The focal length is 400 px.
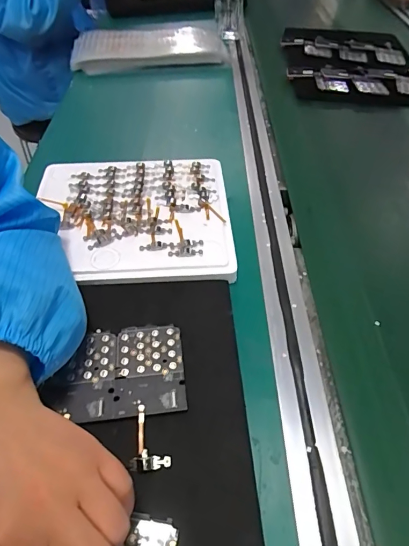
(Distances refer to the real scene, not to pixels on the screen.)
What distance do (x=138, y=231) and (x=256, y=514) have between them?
0.283m

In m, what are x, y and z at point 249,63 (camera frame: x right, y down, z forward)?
(0.090, -0.423, 0.802)

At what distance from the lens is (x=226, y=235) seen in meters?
0.432

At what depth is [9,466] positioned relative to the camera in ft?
0.708

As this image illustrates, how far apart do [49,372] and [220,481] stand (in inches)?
5.64

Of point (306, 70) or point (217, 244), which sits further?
point (306, 70)

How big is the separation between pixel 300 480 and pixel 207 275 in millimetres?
195

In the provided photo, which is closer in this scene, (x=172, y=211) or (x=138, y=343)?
(x=138, y=343)

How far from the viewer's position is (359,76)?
2.436 feet

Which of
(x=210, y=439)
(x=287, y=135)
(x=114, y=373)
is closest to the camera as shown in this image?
(x=210, y=439)

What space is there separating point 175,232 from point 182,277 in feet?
0.195

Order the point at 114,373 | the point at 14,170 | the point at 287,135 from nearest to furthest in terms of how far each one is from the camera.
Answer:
the point at 114,373
the point at 14,170
the point at 287,135

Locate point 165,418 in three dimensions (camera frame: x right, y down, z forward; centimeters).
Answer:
(-2.9, 11.0, 30.1)

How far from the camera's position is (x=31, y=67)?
1.036 m

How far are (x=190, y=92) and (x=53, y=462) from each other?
27.15 inches

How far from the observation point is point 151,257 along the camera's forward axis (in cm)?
40.6

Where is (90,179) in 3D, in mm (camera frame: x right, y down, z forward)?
(-141, -116, 490)

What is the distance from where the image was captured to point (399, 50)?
2.688ft

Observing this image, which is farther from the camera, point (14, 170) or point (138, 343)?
point (14, 170)

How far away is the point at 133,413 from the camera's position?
0.990 feet

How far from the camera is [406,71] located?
0.759 meters

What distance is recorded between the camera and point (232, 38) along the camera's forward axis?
888 mm

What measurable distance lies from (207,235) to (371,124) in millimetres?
413
